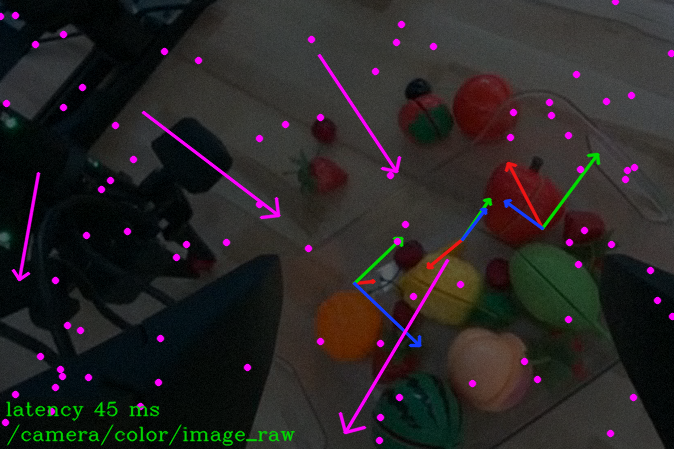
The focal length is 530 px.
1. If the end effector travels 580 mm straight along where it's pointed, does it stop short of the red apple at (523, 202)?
no
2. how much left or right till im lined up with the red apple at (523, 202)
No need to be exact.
It's 73 mm right.
